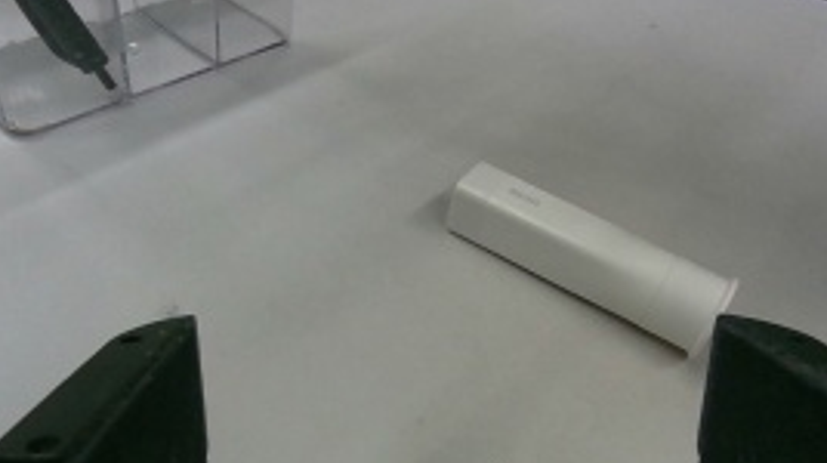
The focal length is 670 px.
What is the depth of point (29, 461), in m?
0.06
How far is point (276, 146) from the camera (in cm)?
24.6
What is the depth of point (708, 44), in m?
0.37
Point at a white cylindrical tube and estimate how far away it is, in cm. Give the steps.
Location: (587, 254)
Opposite edges: (570, 291), (604, 219)
Size in the image = √((604 − 570)² + (291 − 219)²) = 80 px
Real size ≈ 2.5 cm
Depth = focal length × real size / size in the image = 670 × 2.5 / 80 = 20.9 cm
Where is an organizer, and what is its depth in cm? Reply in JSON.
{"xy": [100, 16], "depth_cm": 21.8}
